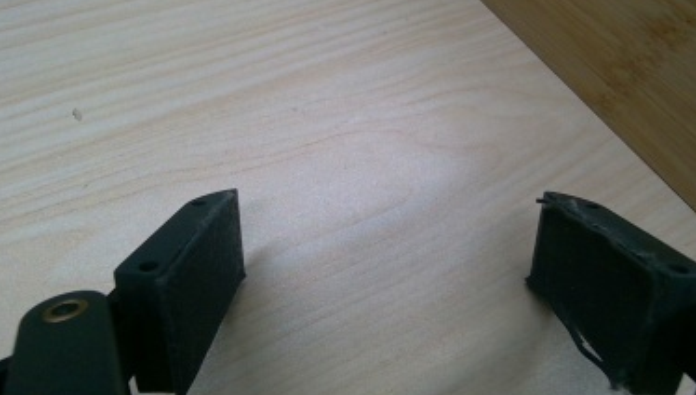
Please tell me the depth of point <53, 181> as seen from the camera. (Unit: mm) Just the number.
=> 118
Please tell me the depth of point <53, 362> as seen from the camera. (Unit: mm) Just the number.
=> 50
Please tell me the depth of point <490, 8> as seen from the camera. (Unit: mm) Just the number.
=> 150
Please tell me the depth of point <306, 166> as seen from the camera. (Unit: mm) Just the number.
=> 119
Please tell me the depth of point <568, 356> as seen from the camera. (Unit: mm) Just the number.
=> 92
Please tell me the depth of point <54, 286> as seen from the camera. (Unit: mm) Just the number.
=> 103
camera to point <665, 196> distance pls
(Unit: mm) Just the number.
=> 111
